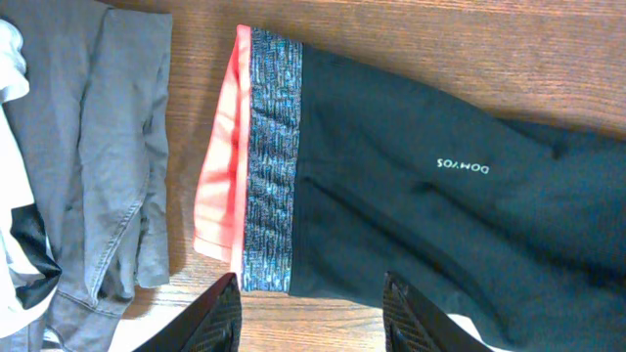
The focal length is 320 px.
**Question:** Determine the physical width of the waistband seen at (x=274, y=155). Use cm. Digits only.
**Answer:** 3.8

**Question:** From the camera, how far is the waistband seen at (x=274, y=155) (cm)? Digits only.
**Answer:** 24.6

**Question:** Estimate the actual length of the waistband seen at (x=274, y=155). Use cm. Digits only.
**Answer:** 19.7

